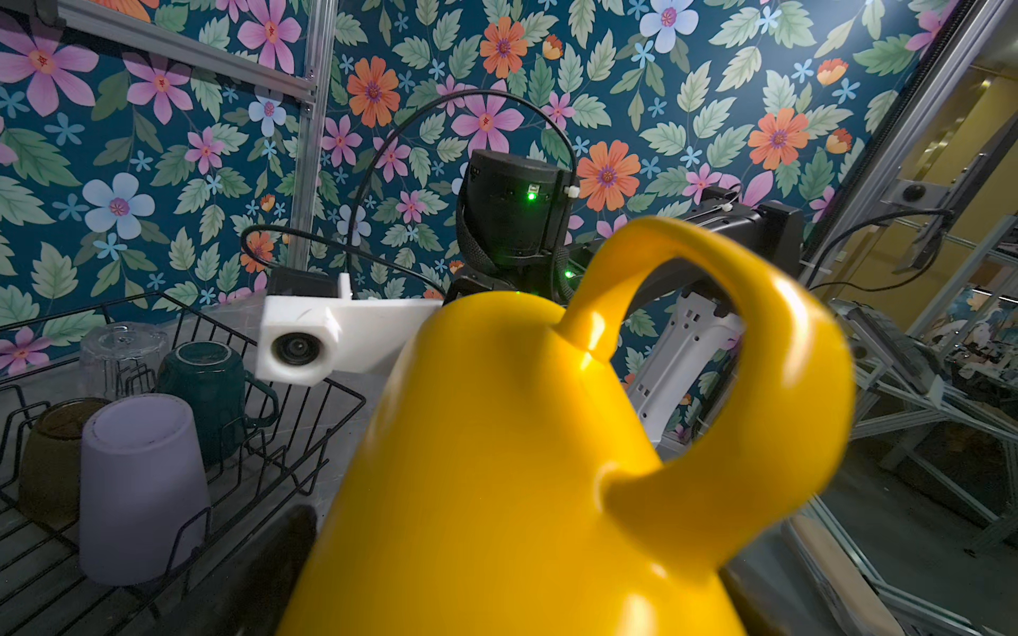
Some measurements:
If the photo were rotated a quarter turn clockwise, would the lilac tumbler end up nearer the bottom or top?
top
With scissors working down from the picture's top, which of the dark green mug or the lilac tumbler do they reach first?
the dark green mug
If a printer prints this photo starting from its top edge, which of the lilac tumbler or the dark green mug gets printed first?
the dark green mug
Bucketing x into two bins where bin 0 is the right half, which does the lilac tumbler fall in, column 1 or column 0?
column 1
